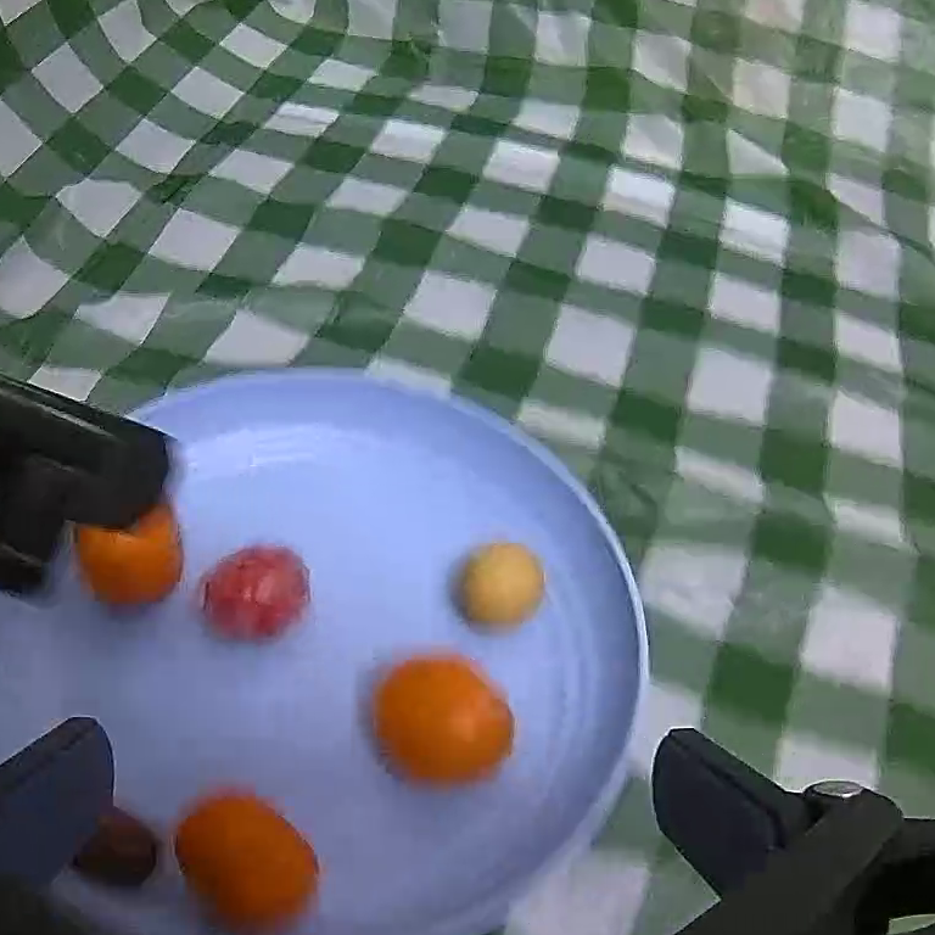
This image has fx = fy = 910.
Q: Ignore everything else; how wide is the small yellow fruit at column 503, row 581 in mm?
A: 26
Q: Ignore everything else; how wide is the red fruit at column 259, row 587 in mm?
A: 32
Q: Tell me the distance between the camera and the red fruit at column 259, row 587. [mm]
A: 262
